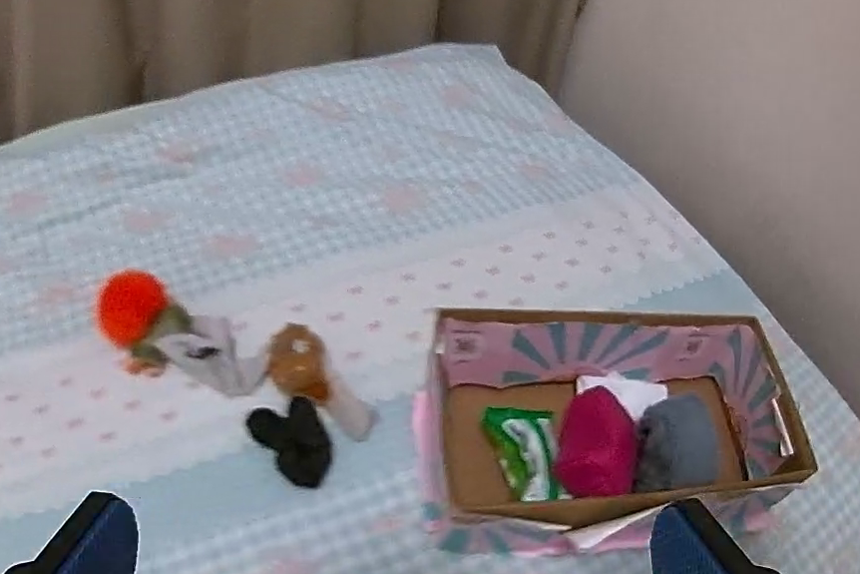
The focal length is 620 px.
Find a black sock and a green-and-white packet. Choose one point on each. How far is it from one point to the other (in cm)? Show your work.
Black sock: pixel (292, 441), depth ≈ 49.7 cm
Green-and-white packet: pixel (524, 451), depth ≈ 48.3 cm
Difference in the image plane ≈ 18.7 cm
Depth difference = 49.7 - 48.3 = 1.4 cm
Distance = sqrt(difference in the image plane^2 + depth difference^2) = sqrt(18.7^2 + 1.4^2) = 18.8 cm
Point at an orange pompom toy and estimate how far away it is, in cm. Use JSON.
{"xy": [133, 304], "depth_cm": 53.9}
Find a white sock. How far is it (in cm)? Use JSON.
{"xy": [208, 354], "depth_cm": 54.7}
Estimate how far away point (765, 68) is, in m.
0.66
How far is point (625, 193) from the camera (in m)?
0.78
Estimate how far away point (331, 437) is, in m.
0.53
